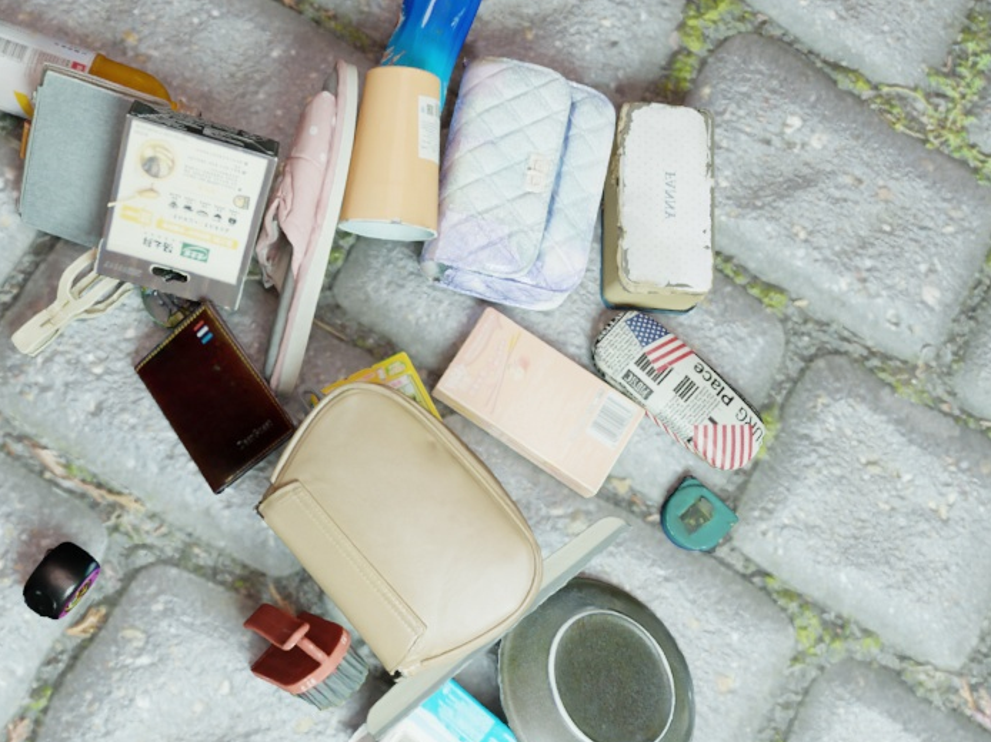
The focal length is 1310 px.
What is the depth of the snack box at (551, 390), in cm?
107.1
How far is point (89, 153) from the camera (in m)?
1.001
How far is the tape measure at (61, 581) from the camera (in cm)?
97.5
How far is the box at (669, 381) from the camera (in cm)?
108.7
